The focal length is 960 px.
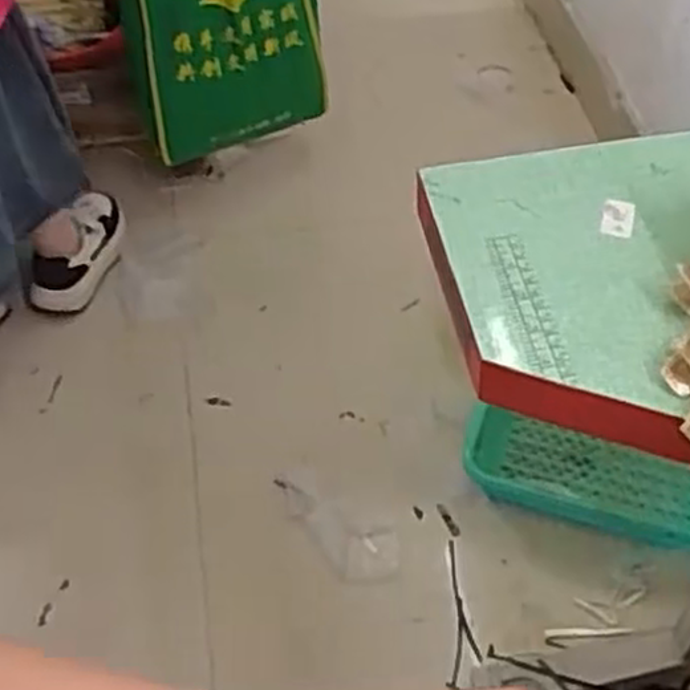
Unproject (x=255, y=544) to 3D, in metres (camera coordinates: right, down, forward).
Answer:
(-0.113, 0.259, 1.303)

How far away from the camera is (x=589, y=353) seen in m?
0.530

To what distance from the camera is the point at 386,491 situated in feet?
4.306

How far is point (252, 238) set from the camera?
161.0cm

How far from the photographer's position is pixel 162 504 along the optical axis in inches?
53.03

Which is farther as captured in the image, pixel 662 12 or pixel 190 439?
pixel 662 12

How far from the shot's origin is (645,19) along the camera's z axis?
5.253 feet

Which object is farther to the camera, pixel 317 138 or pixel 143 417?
pixel 317 138

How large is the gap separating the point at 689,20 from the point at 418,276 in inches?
23.42

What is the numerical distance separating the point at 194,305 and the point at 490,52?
870 millimetres

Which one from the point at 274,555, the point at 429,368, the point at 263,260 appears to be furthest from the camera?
the point at 263,260

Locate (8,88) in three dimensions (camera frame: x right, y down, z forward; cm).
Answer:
(-38.9, -30.3, 116.6)

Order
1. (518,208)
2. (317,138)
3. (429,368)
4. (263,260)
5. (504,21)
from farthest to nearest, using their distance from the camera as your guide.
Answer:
(504,21) → (317,138) → (263,260) → (429,368) → (518,208)

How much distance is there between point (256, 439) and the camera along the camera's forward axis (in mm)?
1379

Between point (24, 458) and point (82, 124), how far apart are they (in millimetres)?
554

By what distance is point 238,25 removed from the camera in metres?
1.430

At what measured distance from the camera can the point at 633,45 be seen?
167.4cm

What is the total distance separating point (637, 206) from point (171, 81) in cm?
102.5

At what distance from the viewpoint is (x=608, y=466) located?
1.304m

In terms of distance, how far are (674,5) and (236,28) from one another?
69.5 centimetres

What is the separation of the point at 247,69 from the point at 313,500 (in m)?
0.672

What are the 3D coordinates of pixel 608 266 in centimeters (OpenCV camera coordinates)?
(16.2, -4.9, 57.5)

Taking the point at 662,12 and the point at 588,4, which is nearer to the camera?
the point at 662,12
